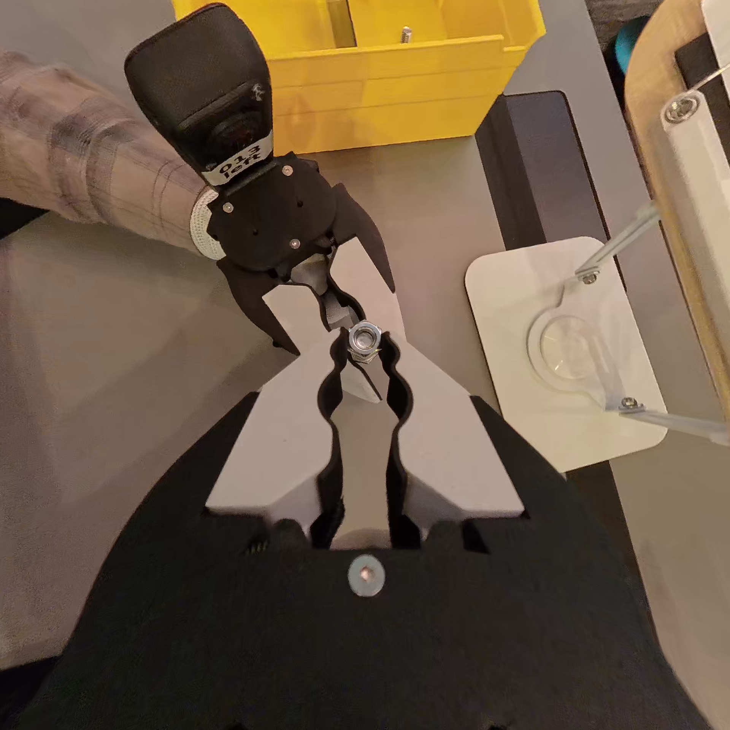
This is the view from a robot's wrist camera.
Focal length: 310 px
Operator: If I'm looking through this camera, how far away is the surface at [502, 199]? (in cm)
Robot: approximately 33.4cm
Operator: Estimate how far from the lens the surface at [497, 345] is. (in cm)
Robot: approximately 30.7cm
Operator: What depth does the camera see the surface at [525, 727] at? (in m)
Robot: approximately 0.036m
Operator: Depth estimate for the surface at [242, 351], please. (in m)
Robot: approximately 0.292m
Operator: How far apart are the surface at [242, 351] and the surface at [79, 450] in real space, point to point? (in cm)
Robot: approximately 16.2cm
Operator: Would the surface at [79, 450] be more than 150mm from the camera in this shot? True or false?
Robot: true
